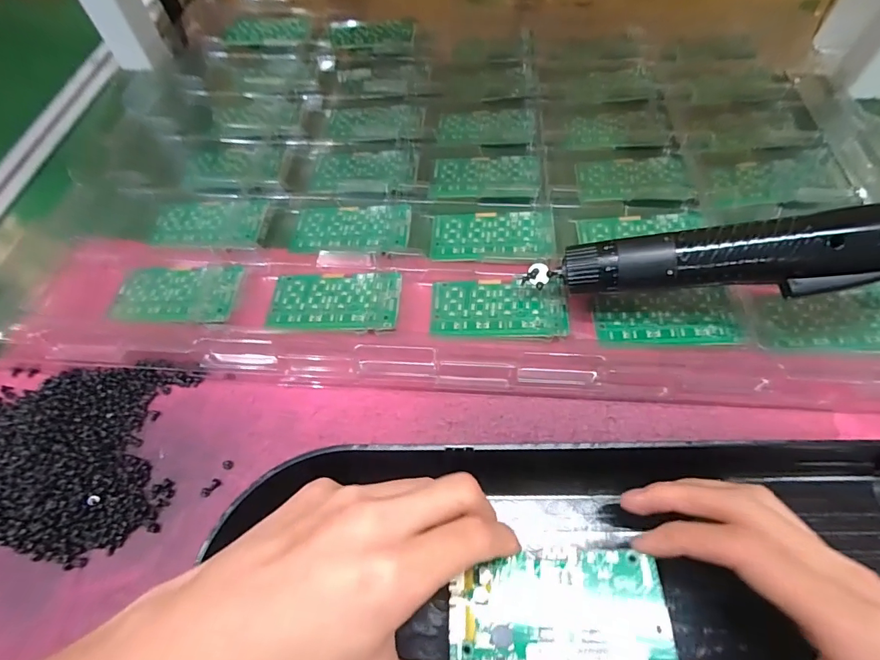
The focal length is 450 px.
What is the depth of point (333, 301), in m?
0.32
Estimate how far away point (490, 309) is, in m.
0.31
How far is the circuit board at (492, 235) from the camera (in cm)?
35.3
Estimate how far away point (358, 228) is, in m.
0.35
